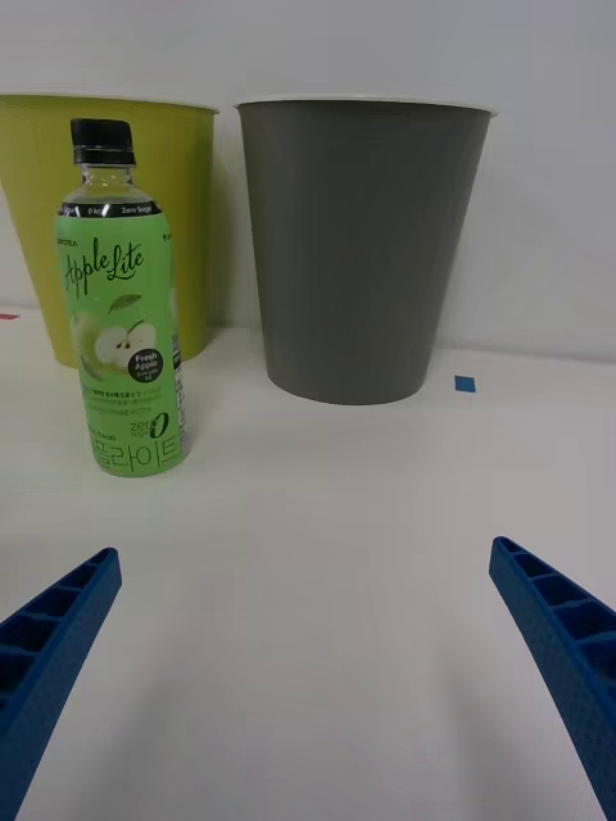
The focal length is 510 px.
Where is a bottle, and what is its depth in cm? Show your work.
Location: (116, 258)
Endpoints: (99, 119), (140, 475)
Size in the image = √((140 - 99)² + (475 - 119)²) = 358 px
Actual size ≈ 20.3 cm
Distance from the camera = focal length × actual size / size in the image = 510 × 20.3 / 358 = 28.9 cm
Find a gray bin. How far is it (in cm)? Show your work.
Location: (356, 235)
Endpoints: (364, 100), (364, 403)
Size in the image = 403 - 100 = 303 px
Actual size ≈ 22.6 cm
Distance from the camera = focal length × actual size / size in the image = 510 × 22.6 / 303 = 38.0 cm
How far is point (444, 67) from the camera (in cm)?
46.4
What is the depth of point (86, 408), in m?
0.32
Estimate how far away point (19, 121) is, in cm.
38.0
